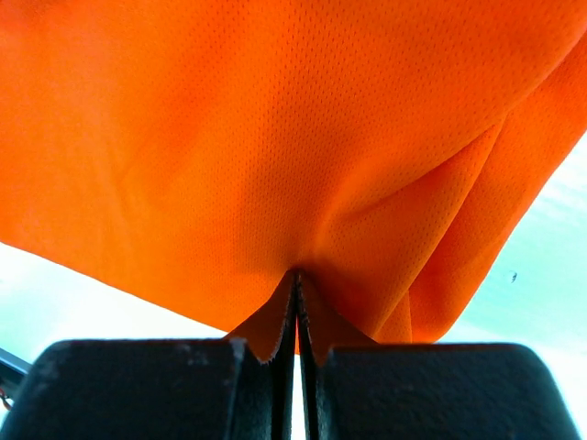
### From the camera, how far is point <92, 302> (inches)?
9.3

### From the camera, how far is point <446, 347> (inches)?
1.3

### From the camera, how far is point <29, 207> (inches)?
6.8

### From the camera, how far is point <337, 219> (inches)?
4.5

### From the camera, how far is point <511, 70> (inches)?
3.0

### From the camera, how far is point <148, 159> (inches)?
5.2

